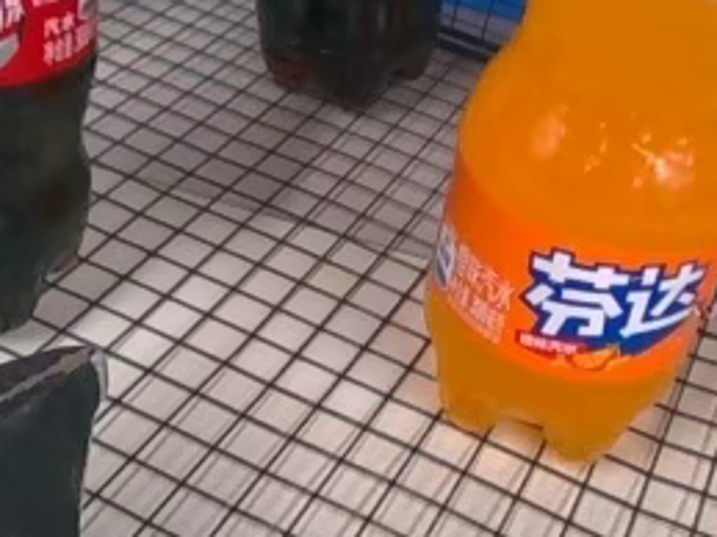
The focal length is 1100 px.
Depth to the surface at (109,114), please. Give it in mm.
357mm.

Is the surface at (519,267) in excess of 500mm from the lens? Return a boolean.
False

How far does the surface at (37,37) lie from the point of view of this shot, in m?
0.233m.

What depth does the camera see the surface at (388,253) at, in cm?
32.1cm.

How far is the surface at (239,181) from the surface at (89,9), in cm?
10.0cm.

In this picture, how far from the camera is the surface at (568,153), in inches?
8.6in.

